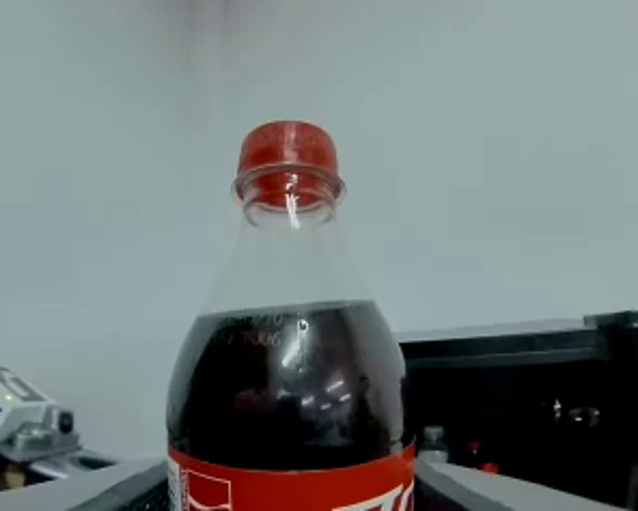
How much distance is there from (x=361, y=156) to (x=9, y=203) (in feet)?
2.889

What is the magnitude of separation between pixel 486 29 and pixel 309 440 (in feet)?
3.494

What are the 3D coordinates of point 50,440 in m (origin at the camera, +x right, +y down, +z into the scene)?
(-0.213, 0.143, 0.181)

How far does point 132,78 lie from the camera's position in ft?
3.095

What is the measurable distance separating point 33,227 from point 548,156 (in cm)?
119.3

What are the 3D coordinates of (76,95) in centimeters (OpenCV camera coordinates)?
(-66.8, -48.1, 75.2)

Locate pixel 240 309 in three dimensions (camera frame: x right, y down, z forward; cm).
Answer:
(-2.1, 1.4, 8.5)

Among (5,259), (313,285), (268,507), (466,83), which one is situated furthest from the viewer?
(466,83)

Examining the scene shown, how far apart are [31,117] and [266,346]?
97.9 centimetres

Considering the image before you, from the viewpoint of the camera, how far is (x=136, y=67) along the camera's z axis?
969 millimetres

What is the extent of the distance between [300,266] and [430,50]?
986 millimetres

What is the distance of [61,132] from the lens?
0.700 meters

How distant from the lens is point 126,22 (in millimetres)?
949

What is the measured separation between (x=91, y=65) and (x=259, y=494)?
119.8 centimetres

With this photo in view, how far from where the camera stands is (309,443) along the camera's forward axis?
0.216 ft

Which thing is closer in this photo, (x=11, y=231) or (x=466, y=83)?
(x=11, y=231)

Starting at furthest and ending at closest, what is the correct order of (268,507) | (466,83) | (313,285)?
1. (466,83)
2. (313,285)
3. (268,507)

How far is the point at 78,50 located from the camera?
0.772m

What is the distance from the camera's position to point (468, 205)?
0.744 m

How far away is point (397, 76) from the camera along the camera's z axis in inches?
34.06

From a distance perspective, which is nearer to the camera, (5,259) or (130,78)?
(5,259)

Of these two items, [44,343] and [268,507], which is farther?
[44,343]

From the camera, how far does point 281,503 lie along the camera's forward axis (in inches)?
2.38
